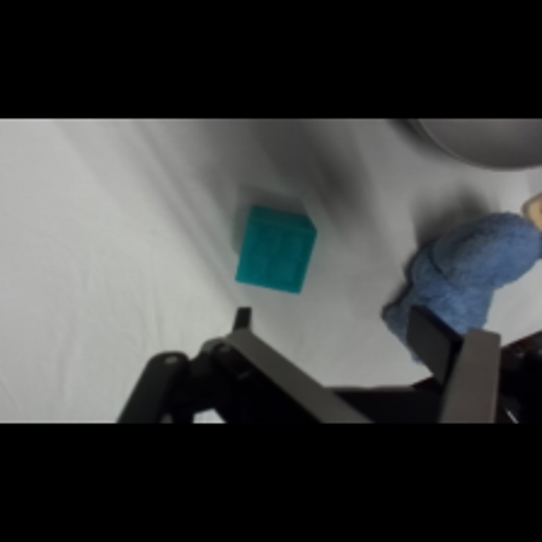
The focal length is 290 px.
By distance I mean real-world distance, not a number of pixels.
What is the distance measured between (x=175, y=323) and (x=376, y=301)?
211 mm

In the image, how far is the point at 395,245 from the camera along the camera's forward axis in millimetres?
278

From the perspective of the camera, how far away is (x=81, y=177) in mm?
257

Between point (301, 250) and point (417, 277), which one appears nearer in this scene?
point (301, 250)

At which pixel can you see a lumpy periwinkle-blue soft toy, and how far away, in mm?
[473,272], 229 mm

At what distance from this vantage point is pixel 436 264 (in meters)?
0.25

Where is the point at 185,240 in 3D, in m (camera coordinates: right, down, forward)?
(-0.082, -0.032, 0.277)

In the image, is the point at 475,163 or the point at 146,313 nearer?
the point at 475,163

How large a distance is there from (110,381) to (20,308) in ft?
0.39

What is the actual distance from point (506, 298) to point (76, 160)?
1.409 feet

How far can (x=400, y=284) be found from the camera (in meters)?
0.29

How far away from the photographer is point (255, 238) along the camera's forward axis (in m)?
0.23

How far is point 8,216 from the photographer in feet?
0.88

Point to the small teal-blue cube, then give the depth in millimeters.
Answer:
(277, 248), 236 millimeters

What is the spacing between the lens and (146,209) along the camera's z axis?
0.875 ft

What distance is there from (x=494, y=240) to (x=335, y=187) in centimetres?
12.8

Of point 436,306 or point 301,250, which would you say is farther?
point 436,306

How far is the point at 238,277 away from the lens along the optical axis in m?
0.24

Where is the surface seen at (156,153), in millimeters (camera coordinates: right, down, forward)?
(-99, -103, 249)
